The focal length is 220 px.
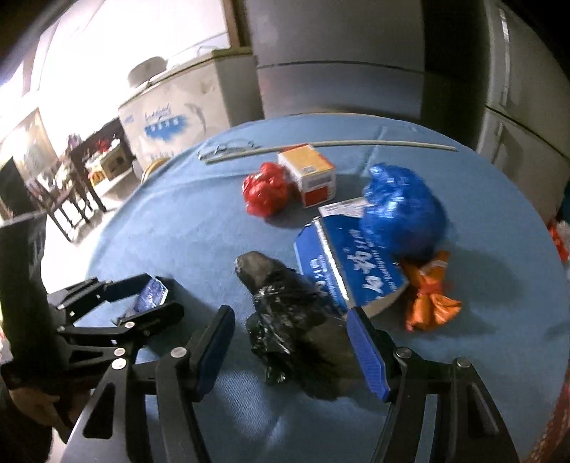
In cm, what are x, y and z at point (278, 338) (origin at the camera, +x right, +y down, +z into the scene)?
(-0.6, 5.4, 12.6)

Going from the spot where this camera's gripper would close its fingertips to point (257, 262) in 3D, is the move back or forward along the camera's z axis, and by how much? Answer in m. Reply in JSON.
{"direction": "forward", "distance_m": 0.024}

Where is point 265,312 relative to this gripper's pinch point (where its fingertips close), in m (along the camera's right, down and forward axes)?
(-0.015, 0.002, 0.004)

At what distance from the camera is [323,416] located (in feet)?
0.39

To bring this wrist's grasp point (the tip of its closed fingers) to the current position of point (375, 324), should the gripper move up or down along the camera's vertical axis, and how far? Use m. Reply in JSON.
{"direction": "down", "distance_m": 0.023}

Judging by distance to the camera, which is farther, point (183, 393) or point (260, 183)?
point (260, 183)

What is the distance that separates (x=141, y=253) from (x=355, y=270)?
0.882ft

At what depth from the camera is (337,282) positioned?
15.3 centimetres

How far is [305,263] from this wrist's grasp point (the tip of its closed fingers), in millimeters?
65

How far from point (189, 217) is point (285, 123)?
37.9 centimetres

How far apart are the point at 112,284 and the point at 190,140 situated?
1.13 m

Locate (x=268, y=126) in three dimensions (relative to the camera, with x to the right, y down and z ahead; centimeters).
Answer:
(-5.2, -31.6, 49.6)

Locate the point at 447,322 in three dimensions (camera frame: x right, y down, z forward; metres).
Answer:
(0.138, 0.063, 0.145)

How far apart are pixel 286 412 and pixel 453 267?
204 millimetres

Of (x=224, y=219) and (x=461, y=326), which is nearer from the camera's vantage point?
(x=461, y=326)

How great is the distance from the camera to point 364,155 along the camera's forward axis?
338mm

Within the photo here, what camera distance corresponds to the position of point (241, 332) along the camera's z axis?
17.0 cm

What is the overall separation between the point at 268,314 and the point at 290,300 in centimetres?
1.7

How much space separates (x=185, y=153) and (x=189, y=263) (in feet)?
1.24

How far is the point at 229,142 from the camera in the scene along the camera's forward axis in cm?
44.7

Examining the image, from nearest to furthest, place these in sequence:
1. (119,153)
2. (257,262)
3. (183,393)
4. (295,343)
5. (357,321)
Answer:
(183,393)
(357,321)
(295,343)
(257,262)
(119,153)

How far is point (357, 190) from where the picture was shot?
0.27 m

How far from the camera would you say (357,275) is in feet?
0.51

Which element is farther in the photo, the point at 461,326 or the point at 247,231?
the point at 247,231

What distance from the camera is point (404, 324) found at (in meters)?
0.15

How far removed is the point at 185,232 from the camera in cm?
26.4

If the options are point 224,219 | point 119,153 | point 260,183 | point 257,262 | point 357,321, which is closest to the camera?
point 357,321
